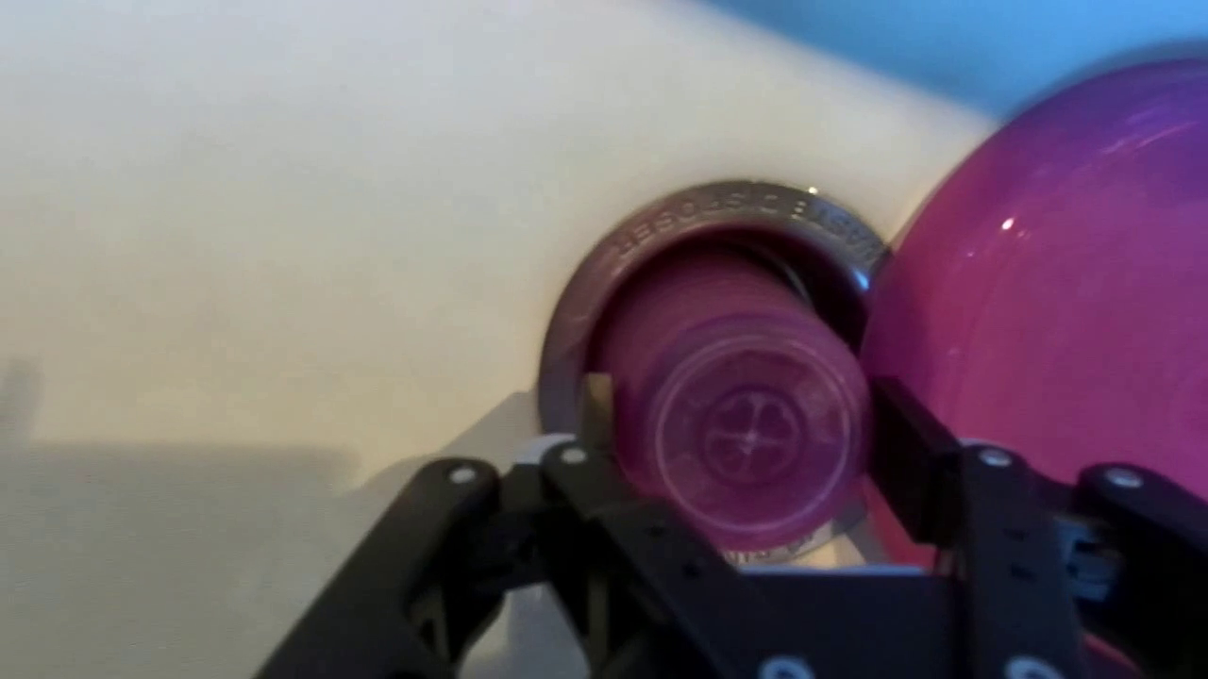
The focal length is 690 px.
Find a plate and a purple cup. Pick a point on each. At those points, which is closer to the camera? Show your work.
Plate: pixel (1066, 284), depth ≈ 19.1 cm
Purple cup: pixel (755, 471), depth ≈ 15.2 cm
Compare the depths: 15.2 < 19.1
Closer to the camera: purple cup
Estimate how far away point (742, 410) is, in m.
0.15
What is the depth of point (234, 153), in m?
0.16
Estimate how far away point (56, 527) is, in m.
0.18
